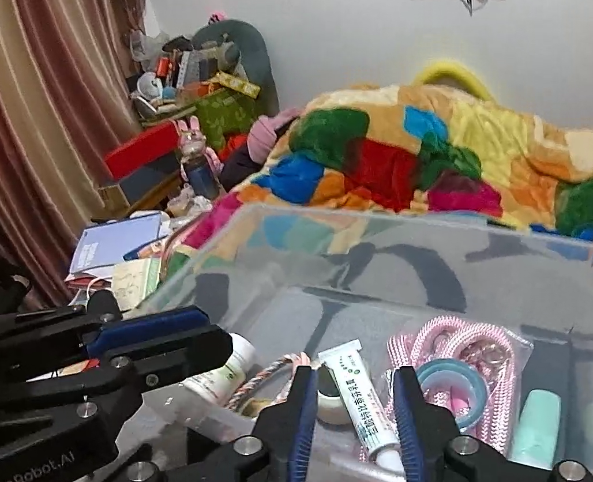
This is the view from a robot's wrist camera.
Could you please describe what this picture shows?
A black gripper is in front of a clear plastic bin holding a white tube, a pink rope in a bag, a blue ring-shaped roll and other small items, with a colourful patchwork-patterned blanket and a cluttered corner behind it.

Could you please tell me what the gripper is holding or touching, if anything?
The gripper's fingers are apart and it doesn't appear to be holding anything.

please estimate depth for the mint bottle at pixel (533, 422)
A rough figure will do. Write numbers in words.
thirteen centimetres

